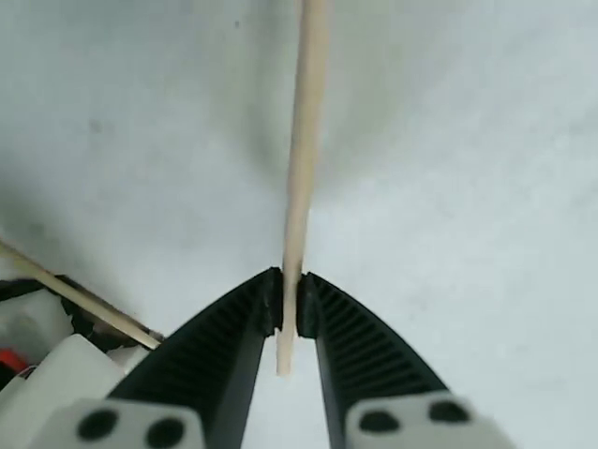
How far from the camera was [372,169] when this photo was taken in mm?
140

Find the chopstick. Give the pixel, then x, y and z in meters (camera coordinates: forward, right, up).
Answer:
(301,167), at (0.131, 0.001, 0.018)

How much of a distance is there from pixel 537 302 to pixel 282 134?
0.366 ft

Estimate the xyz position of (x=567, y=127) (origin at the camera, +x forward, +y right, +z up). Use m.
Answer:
(0.115, 0.074, 0.027)

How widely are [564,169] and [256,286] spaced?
0.097 metres

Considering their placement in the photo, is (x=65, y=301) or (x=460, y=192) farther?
(x=65, y=301)

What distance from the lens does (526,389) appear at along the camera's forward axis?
18.6 cm

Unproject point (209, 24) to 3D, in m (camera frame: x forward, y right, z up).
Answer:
(0.127, -0.027, 0.059)

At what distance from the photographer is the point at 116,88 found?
0.490ft

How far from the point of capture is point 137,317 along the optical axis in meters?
0.240

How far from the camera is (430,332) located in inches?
7.11

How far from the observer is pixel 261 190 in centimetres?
16.0

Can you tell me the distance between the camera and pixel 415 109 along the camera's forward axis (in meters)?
0.123

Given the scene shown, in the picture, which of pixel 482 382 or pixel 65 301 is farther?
pixel 65 301

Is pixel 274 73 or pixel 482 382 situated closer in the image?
pixel 274 73

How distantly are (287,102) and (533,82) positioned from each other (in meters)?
0.070

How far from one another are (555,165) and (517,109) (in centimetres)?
2.1

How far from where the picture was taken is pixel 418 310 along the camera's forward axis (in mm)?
174
